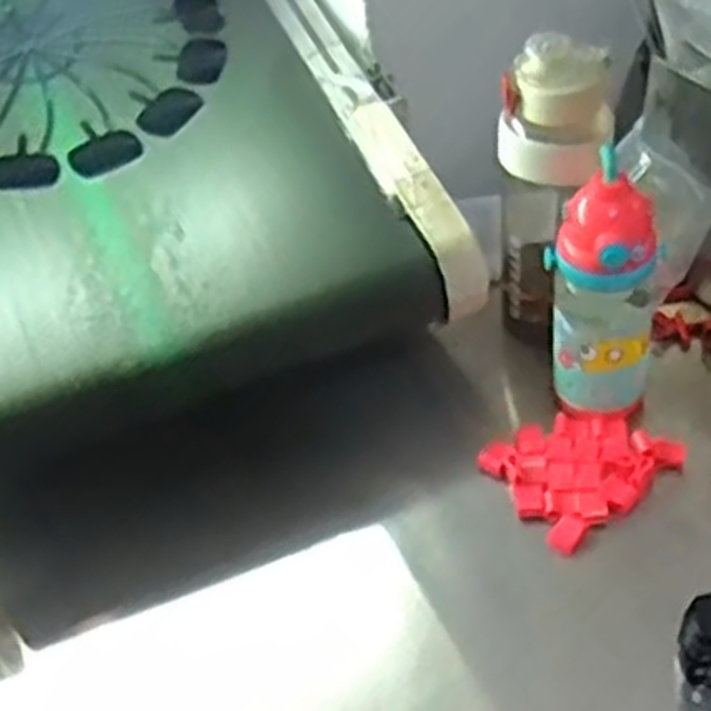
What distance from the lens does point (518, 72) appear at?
30.46 inches

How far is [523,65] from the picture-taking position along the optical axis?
0.771 m

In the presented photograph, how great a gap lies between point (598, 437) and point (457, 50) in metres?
0.409

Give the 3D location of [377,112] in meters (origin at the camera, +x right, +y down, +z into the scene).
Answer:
(0.020, -0.200, 0.913)

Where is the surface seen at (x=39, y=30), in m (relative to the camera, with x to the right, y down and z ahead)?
(-0.270, -0.277, 0.985)

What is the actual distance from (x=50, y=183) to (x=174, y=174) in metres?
0.096

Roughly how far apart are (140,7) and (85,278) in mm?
307

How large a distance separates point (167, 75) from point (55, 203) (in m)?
0.159

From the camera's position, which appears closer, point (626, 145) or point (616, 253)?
point (616, 253)

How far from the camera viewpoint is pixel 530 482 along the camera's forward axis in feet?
2.627

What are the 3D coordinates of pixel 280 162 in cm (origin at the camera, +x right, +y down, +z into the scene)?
(-5.9, -15.5, 89.5)

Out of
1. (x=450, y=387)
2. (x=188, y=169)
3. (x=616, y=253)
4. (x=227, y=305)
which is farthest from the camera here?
(x=450, y=387)

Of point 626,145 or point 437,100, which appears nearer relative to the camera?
point 626,145

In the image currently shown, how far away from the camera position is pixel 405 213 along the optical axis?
853 mm

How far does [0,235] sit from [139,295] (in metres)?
0.126

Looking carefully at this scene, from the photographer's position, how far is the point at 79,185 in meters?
0.885

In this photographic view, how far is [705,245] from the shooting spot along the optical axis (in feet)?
3.043

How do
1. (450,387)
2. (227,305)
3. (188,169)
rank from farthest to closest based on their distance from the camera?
(450,387)
(188,169)
(227,305)

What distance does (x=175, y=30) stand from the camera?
982mm

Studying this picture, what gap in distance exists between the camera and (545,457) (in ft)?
2.674

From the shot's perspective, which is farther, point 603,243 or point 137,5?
point 137,5

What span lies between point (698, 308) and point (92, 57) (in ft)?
1.862

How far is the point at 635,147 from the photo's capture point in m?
0.900
